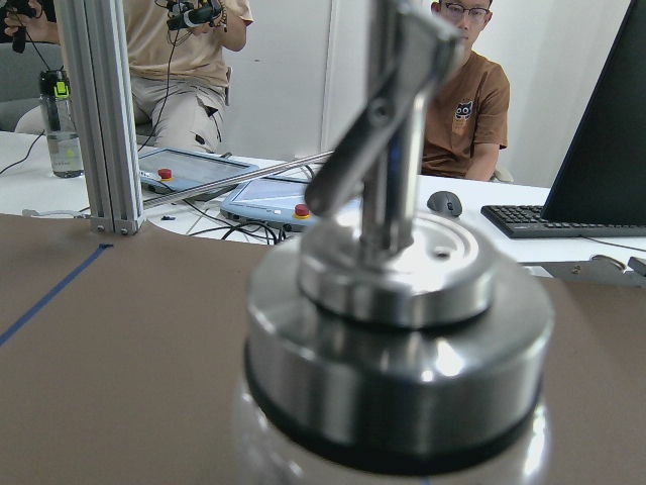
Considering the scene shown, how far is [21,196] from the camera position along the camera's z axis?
981mm

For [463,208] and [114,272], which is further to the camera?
[463,208]

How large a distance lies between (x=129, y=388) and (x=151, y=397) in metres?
0.02

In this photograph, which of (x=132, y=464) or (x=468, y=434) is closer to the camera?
(x=468, y=434)

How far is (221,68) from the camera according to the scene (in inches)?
66.04

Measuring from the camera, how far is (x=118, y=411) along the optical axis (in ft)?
1.25

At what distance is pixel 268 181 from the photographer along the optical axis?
3.568ft

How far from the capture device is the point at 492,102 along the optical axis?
1.63 metres

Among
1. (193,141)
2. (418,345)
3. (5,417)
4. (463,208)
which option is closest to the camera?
(418,345)

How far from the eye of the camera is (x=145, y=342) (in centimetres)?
45.9

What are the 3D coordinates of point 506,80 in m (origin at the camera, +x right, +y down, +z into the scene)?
(0.634, -0.560, 1.626)

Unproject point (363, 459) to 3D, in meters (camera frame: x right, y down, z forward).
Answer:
(0.016, 0.086, 0.184)

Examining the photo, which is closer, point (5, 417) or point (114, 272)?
point (5, 417)

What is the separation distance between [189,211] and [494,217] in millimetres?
659

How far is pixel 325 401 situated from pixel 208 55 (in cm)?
165.5

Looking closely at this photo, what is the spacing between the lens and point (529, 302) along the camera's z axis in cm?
20.0

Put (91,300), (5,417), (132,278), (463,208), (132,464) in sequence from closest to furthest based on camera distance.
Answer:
(132,464)
(5,417)
(91,300)
(132,278)
(463,208)

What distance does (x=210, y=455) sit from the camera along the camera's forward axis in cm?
35.4

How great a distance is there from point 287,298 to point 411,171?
75 mm

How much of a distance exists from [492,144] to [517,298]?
1.57 meters

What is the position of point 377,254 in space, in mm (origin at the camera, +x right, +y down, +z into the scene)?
(22, 5, 192)

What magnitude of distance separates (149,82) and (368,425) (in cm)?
165.0

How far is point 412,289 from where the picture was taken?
0.17 meters
